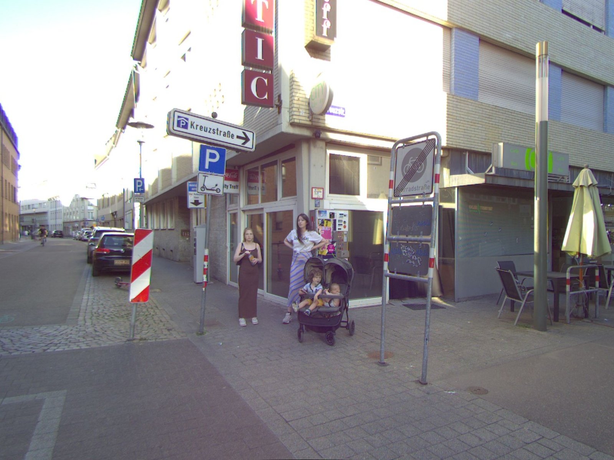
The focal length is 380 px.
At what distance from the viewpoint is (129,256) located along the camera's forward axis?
17.4 ft

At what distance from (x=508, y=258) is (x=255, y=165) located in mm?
6609

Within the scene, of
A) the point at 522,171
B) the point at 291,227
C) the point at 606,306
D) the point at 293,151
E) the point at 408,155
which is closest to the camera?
the point at 408,155

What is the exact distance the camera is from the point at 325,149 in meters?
7.21

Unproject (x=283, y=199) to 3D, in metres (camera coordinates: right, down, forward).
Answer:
(-0.49, -0.59, 7.66)

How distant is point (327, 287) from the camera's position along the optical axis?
5.51 m

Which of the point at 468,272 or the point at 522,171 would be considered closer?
the point at 468,272

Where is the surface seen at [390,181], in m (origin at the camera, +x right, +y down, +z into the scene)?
(1.00, -0.57, 4.56)

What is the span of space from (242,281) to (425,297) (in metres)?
4.21

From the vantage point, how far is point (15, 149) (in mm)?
56148

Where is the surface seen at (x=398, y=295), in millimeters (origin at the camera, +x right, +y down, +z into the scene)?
(1971, 1354, 8118)

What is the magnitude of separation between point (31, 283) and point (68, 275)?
1782 mm

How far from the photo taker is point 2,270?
41.9 ft

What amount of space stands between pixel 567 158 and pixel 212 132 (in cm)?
980

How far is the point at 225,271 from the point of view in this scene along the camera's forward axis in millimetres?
10586

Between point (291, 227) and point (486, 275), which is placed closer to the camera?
point (291, 227)

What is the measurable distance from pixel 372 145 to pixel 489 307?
385 cm

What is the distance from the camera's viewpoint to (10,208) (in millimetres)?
49927

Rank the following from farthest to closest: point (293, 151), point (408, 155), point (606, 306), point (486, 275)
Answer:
point (486, 275) → point (606, 306) → point (293, 151) → point (408, 155)

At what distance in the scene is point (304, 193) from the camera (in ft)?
22.4

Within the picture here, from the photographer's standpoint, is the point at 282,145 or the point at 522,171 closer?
the point at 282,145

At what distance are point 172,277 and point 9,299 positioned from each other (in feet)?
15.4

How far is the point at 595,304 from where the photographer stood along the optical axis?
7671 mm
